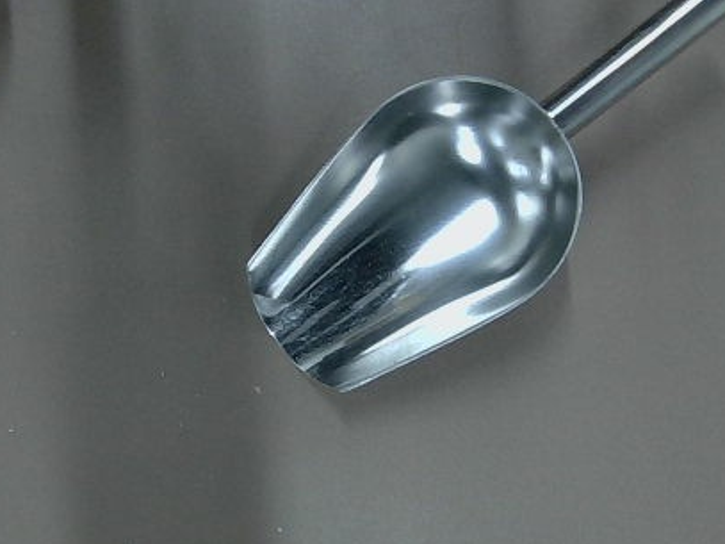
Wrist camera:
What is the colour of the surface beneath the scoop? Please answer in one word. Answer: Grey
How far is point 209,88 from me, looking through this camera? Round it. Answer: around 37 centimeters
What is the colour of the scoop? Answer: The scoop is silver.
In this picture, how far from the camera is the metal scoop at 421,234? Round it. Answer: around 35 centimeters
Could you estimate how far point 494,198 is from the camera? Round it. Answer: around 35 centimeters
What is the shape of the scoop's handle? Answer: The handle is long, straight and cylindrical.
